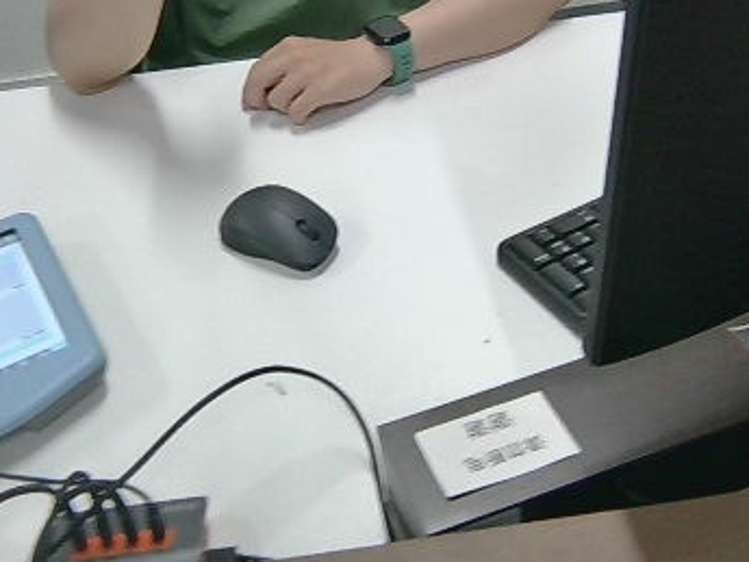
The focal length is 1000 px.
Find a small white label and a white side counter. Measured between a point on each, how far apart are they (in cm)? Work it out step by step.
Small white label: pixel (493, 443), depth ≈ 55.9 cm
White side counter: pixel (335, 307), depth ≈ 76.0 cm
Offset across the image ≈ 11.3 cm
Depth offset = 76.0 - 55.9 = 20.1 cm
Total distance = √(offset across the image² + depth offset²) = √(11.3² + 20.1²) = 23.1 cm
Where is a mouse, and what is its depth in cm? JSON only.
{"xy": [278, 226], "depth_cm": 79.8}
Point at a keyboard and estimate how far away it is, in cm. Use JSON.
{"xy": [561, 261], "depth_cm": 74.8}
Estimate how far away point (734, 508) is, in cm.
47.1
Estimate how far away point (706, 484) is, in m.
0.576
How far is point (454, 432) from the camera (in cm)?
56.7
